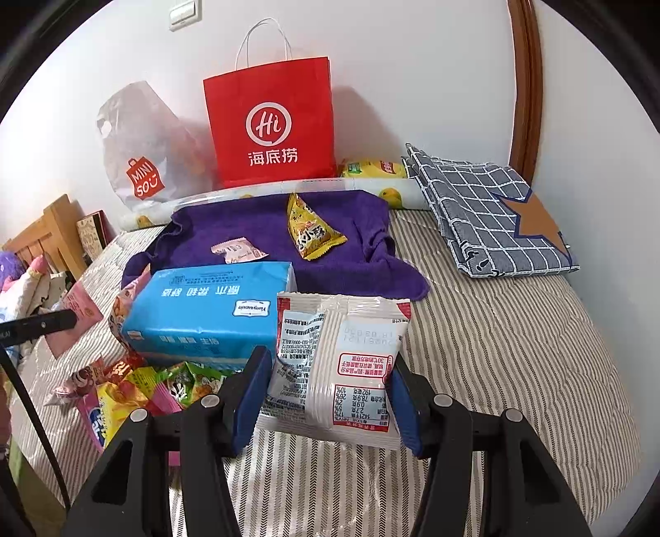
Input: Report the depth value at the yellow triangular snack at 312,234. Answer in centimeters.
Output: 31.1 centimeters.
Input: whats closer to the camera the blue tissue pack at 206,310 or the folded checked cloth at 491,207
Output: The blue tissue pack.
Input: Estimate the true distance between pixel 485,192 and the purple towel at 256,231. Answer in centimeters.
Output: 41.3 centimeters.
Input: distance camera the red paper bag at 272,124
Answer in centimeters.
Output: 37.2 centimeters.
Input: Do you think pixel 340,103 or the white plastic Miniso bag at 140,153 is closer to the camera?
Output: The white plastic Miniso bag at 140,153.
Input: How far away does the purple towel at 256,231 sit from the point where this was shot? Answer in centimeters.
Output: 37.5 centimeters.
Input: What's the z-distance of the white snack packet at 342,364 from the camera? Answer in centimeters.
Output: 10.2 centimeters.
